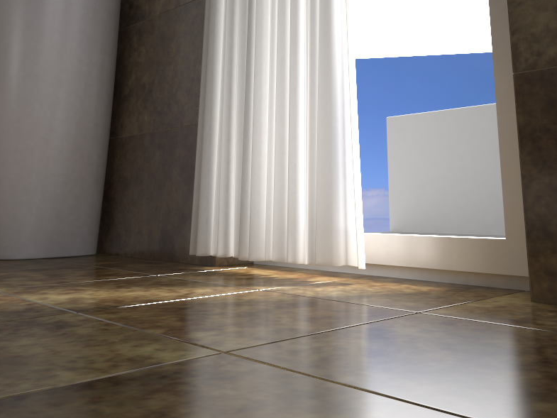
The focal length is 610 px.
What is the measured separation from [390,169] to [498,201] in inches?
33.0

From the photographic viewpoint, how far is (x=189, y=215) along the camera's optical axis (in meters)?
1.65

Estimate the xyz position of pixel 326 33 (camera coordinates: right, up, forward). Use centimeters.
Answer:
(10, 35, 121)

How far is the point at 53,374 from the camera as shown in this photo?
59 cm

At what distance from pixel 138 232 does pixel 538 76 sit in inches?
48.8

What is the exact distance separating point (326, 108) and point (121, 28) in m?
1.05

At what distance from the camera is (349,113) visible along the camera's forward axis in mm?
1235

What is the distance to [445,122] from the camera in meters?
4.01

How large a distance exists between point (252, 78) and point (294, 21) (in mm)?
178

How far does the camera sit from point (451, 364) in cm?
61

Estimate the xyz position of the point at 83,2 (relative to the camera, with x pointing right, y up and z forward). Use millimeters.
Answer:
(-574, 595, 1733)

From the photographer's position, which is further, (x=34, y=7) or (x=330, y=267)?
(x=34, y=7)

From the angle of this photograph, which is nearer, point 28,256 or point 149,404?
point 149,404

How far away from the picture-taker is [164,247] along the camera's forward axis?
1.73 m

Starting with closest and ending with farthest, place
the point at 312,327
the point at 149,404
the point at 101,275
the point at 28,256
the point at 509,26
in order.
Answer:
the point at 149,404, the point at 312,327, the point at 509,26, the point at 101,275, the point at 28,256

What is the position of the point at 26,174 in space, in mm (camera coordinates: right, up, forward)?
(-689, 97, 1731)

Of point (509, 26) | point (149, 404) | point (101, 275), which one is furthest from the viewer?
point (101, 275)

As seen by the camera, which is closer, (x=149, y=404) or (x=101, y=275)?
(x=149, y=404)

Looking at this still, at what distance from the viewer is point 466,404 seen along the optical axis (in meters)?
0.49

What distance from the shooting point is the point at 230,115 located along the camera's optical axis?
4.75 feet

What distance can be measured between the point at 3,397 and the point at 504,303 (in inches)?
27.7

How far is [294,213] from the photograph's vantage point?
4.25 ft

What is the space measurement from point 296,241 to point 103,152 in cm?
86
